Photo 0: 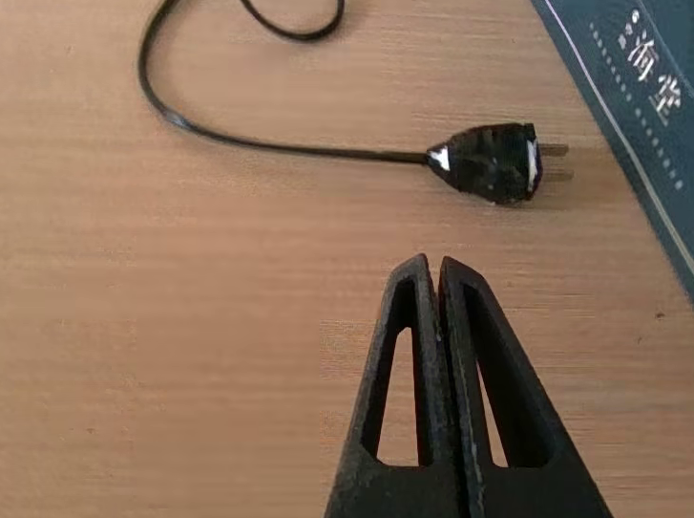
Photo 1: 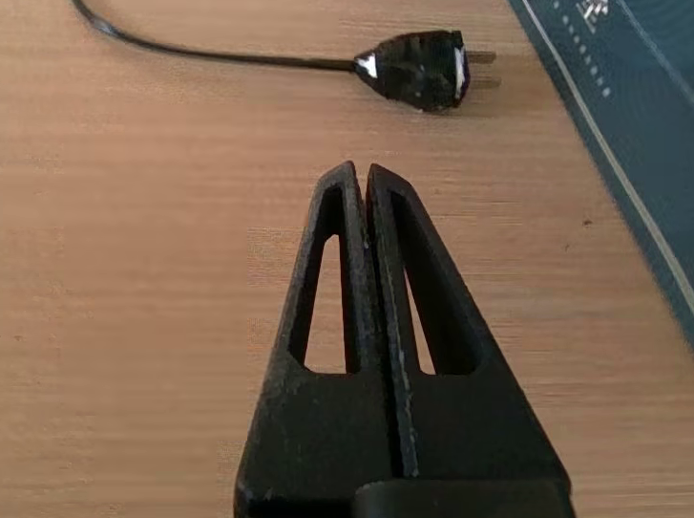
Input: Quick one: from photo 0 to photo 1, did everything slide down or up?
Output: Up
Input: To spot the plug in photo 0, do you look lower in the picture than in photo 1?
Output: Yes
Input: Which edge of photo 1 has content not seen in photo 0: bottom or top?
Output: Bottom
